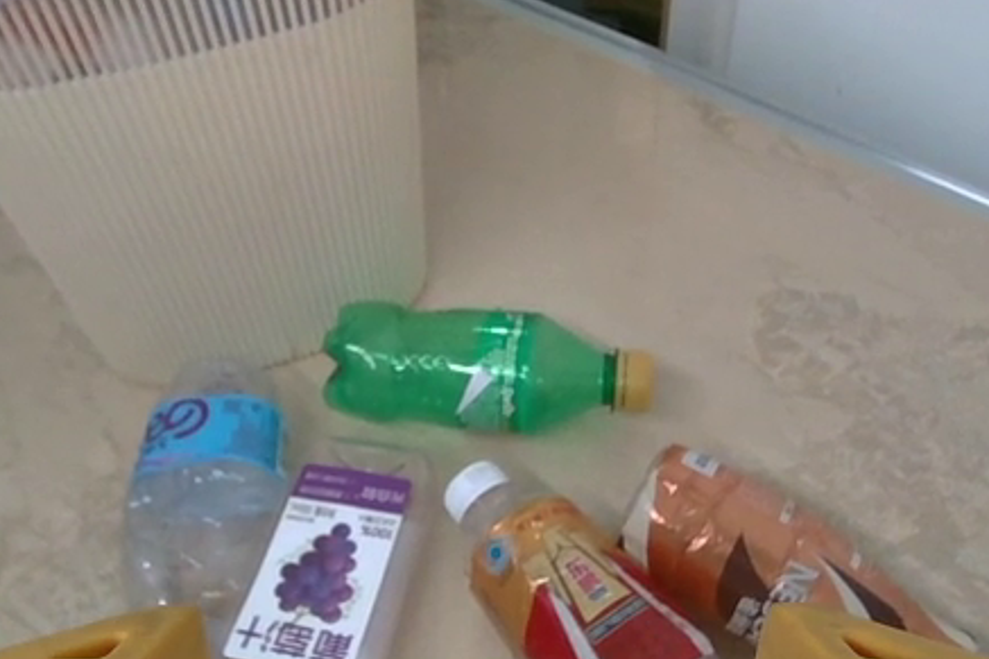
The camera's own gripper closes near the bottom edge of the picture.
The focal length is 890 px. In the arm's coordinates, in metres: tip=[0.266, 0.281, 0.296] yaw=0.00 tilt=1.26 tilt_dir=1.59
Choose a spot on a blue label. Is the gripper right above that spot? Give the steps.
Blue label: at (207, 426)
Going straight down, the gripper lands: below the picture
Offset right in the picture ≈ -0.142 m
Offset up in the picture ≈ 0.215 m
Picture right, in the arm's axes = (cos(yaw), sin(yaw)) = (cos(0.00), sin(0.00)) = (1.000, 0.000)
Picture up, in the arm's axes = (-sin(yaw), cos(yaw)) = (0.000, 1.000)
Move = offset right * picture right + offset up * picture up = -0.142 * (1.000, 0.000) + 0.215 * (0.000, 1.000) = (-0.142, 0.215) m
Target = tip + move = (0.266, 0.281) + (-0.142, 0.215) = (0.124, 0.496) m
Length of the move = sqrt((-0.142)^2 + 0.215^2) = 0.258 m
Lined up (within 0.02 m)? 0.258 >= 0.02, so no
